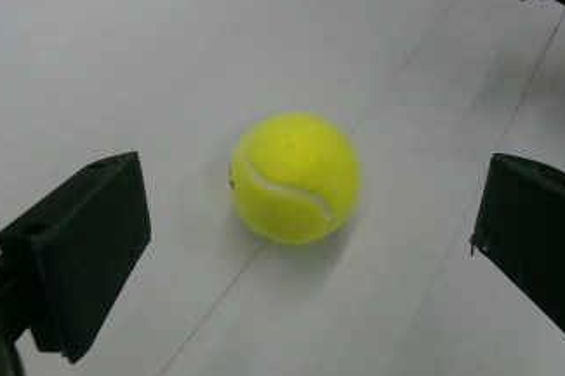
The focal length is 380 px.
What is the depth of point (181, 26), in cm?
28.3
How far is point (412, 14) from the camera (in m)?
0.340
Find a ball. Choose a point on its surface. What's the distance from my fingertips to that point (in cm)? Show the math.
Where the fingertips would meet: pixel (305, 187), depth ~ 10.8 cm
Ball: pixel (294, 178), depth ~ 16.6 cm
Ahead = object depth - fingertip depth = 16.6 - 10.8 = 5.8 cm
Right of the fingertips ~ -0.2 cm
Down from the fingertips ~ -0.7 cm
Total distance = sqrt(ahead**2 + right**2 + down**2) = sqrt(5.8**2 + (-0.2)**2 + (-0.7)**2) = 5.8 cm
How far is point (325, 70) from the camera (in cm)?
28.8
